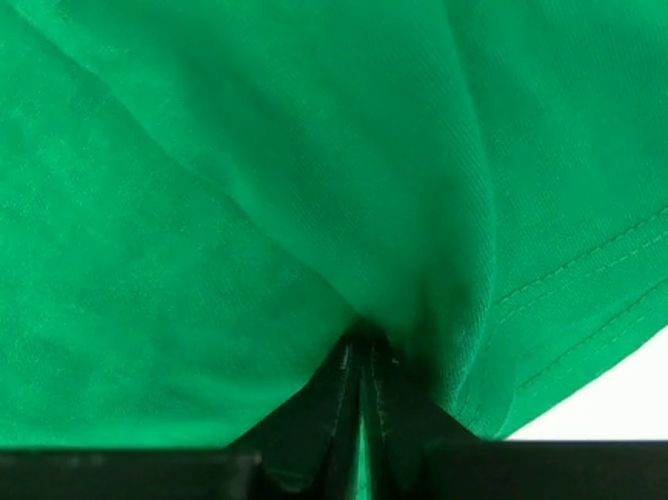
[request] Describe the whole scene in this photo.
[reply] A piece of green cloth with folds and stitched hems fills most of the view, and a patch of white shows at the lower right. Dark gripper fingers reach in from the bottom edge, with their tips together at a fold in the cloth.
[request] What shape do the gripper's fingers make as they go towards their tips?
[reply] A tapering, pointed shape
[request] sideways offset the green t-shirt seen at (182, 130) vs gripper
[reply] Left: 31 millimetres
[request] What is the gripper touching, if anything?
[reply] Green fabric
